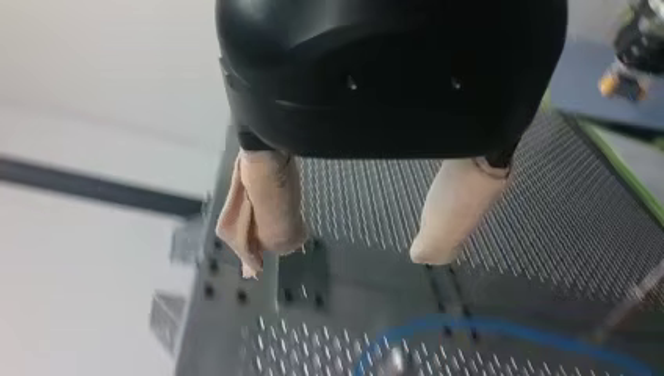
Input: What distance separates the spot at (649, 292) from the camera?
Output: Close to 67.2 cm.
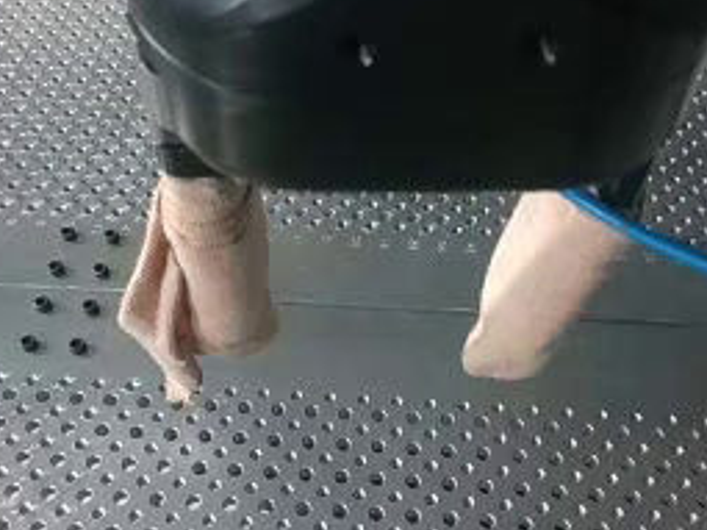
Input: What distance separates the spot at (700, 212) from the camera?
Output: Close to 60.5 cm.
